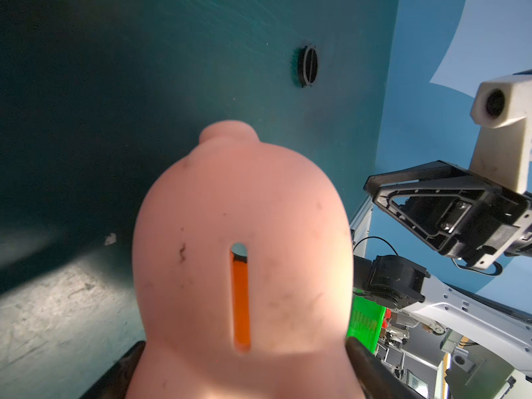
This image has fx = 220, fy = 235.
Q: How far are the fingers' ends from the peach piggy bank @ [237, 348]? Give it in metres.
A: 0.020 m in a straight line.
